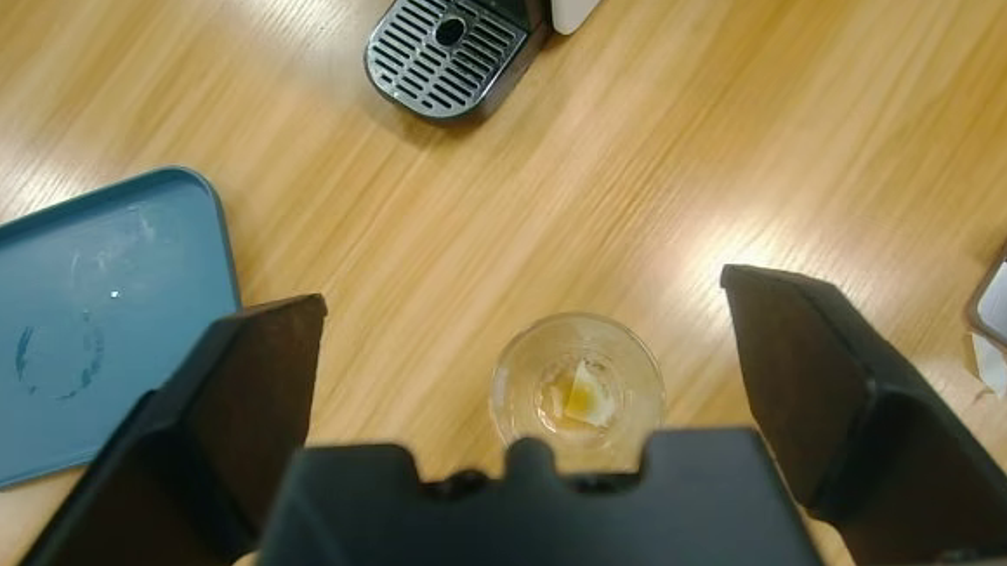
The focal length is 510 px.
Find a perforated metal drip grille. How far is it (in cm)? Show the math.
Location: (438, 51)
Edge pixels: (405, 105), (470, 3)
Size in pixels = √((470 - 405)² + (105 - 3)²) = 121 px
Actual size ≈ 7.1 cm
Distance = focal length · actual size / size in pixels = 510 · 7.1 / 121 = 29.9 cm
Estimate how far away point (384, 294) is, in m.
0.309
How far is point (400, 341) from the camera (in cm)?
30.4
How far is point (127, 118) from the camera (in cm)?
34.6
